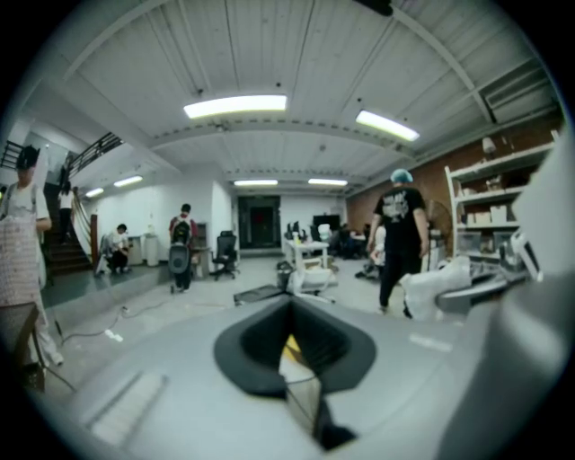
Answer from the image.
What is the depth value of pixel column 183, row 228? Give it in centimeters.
191.4 cm
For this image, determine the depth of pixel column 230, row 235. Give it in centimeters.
317.5 cm
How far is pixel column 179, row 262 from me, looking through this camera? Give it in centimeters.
183.7 cm
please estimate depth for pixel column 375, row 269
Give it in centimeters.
236.1 cm
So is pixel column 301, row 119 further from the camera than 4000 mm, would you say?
No
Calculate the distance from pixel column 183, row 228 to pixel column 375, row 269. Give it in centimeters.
357.3 cm
